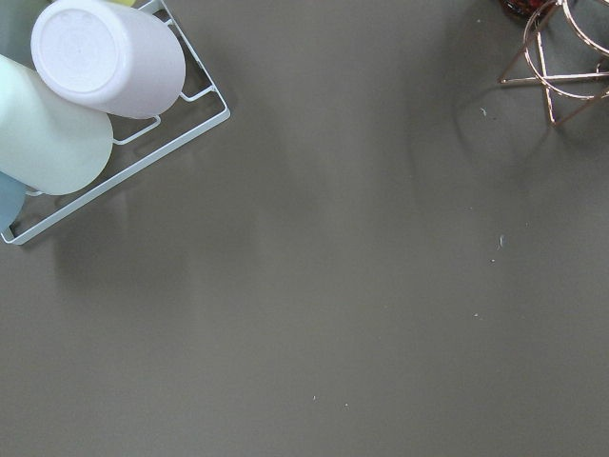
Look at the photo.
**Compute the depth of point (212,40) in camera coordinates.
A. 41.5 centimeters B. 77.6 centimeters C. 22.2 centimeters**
A. 41.5 centimeters

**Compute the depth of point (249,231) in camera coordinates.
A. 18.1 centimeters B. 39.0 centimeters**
B. 39.0 centimeters

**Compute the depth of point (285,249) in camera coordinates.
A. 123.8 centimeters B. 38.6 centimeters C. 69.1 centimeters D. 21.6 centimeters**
B. 38.6 centimeters

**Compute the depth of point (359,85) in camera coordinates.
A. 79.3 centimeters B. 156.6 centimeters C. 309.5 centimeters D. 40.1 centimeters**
D. 40.1 centimeters

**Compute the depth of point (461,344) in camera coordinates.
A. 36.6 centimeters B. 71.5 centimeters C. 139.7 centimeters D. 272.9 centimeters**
A. 36.6 centimeters

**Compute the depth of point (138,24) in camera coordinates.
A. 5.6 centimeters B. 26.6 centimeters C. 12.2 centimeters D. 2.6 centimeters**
B. 26.6 centimeters

